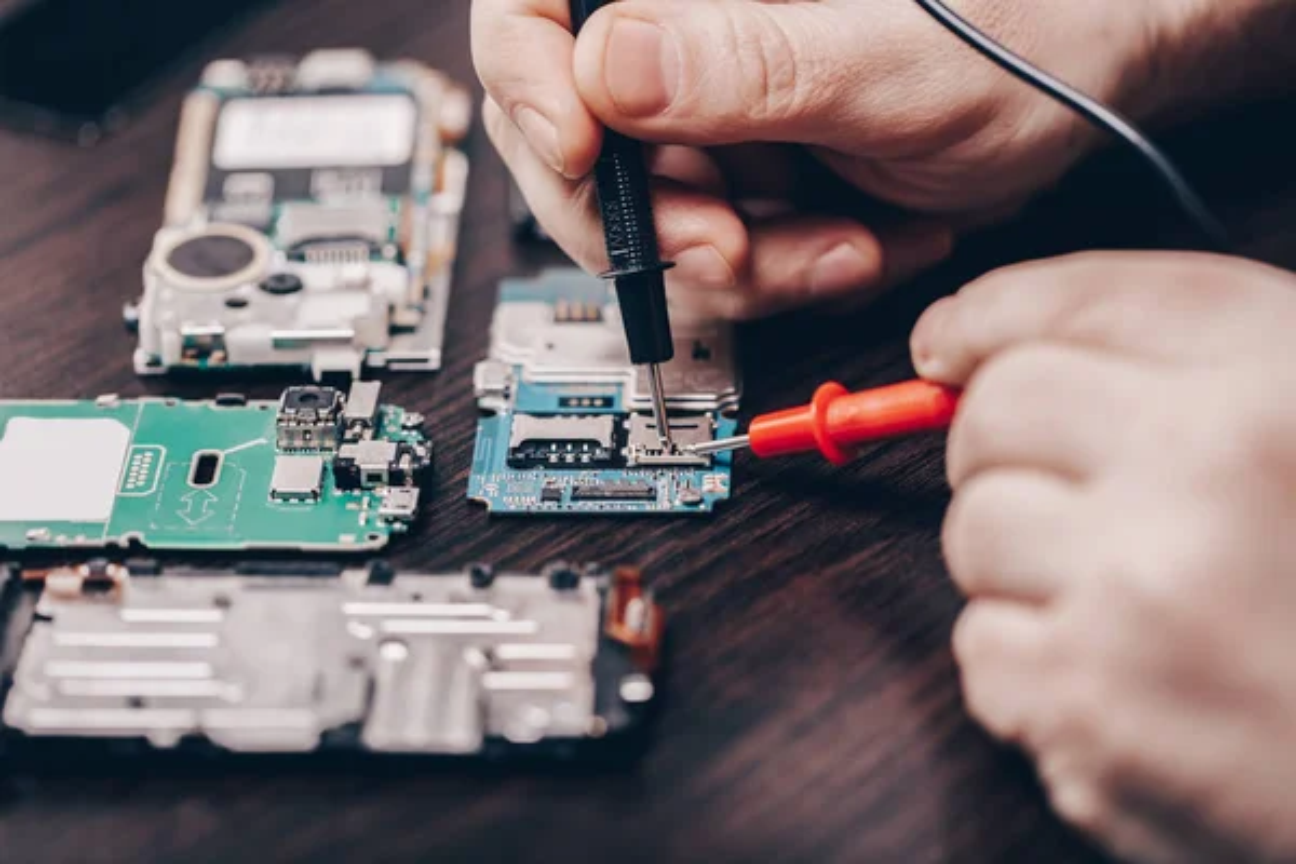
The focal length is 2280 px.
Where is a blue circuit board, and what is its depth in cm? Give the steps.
Pixel: (577, 405)
Endpoints: (500, 303), (705, 513)
Span in the image = √((705 - 500)² + (513 - 303)²) = 293 px
Physical span ≈ 4.7 cm
Distance from the camera = focal length × physical span / span in the image = 2280 × 4.7 / 293 = 36.6 cm
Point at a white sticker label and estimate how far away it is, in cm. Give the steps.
Pixel: (316, 132)
Endpoints: (217, 137), (415, 126)
Span in the image = √((415 - 217)² + (137 - 126)²) = 198 px
Physical span ≈ 3.8 cm
Distance from the camera = focal length × physical span / span in the image = 2280 × 3.8 / 198 = 43.8 cm
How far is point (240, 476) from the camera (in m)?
0.37
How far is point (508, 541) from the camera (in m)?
0.36
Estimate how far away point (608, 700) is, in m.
0.33
